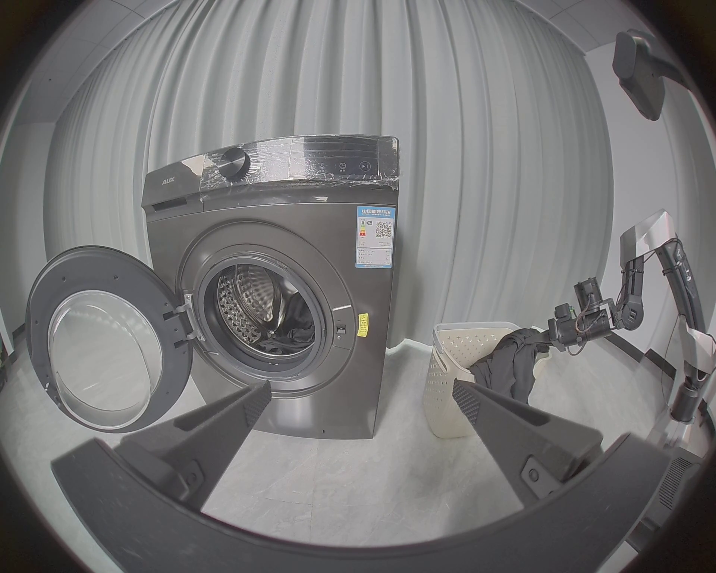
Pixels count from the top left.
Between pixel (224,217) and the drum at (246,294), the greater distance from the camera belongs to the drum at (246,294).
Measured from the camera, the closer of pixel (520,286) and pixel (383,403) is pixel (383,403).
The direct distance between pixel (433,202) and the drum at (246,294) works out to 0.907 meters.
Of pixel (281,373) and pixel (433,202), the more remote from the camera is pixel (433,202).
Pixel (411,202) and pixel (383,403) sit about 0.876 meters from each other.
